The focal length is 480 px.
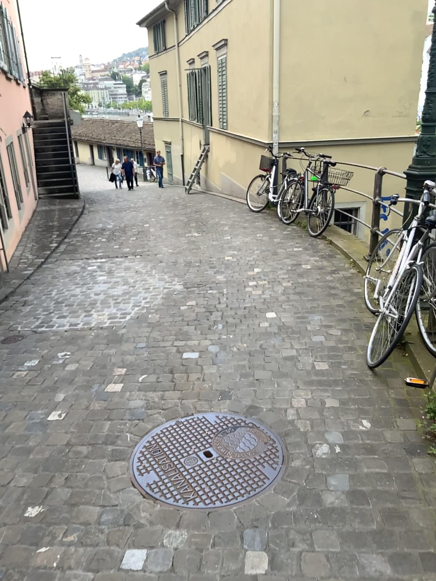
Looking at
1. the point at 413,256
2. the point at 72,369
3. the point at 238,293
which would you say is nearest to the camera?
the point at 413,256

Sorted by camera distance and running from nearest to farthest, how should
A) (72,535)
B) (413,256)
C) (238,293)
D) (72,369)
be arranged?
1. (72,535)
2. (413,256)
3. (72,369)
4. (238,293)

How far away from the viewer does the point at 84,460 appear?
2.23 meters

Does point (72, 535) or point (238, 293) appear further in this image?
point (238, 293)

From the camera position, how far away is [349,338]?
3.38m

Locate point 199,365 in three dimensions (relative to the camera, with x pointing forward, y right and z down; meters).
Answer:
(3.13, -0.11, 0.53)

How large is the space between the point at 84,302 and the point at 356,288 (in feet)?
8.24

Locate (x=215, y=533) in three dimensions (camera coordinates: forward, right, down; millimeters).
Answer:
(1776, -5, 914)

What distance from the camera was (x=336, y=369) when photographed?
2.94 meters

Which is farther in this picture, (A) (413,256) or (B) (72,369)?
(B) (72,369)

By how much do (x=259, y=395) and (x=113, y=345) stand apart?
4.21 feet

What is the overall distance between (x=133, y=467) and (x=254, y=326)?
5.68ft

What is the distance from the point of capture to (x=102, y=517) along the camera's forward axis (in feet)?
6.17

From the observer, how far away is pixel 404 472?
2031 millimetres

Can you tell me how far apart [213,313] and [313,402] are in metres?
1.57

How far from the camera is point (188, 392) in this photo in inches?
110

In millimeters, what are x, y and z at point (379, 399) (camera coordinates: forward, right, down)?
(2590, 867, 617)

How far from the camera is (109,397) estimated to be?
2.78 m

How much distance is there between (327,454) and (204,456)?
1.82ft

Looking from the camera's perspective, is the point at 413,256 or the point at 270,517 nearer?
the point at 270,517

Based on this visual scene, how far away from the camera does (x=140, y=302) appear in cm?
443

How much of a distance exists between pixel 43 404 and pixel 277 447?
1.36m

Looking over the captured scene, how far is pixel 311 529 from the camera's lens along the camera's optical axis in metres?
1.77
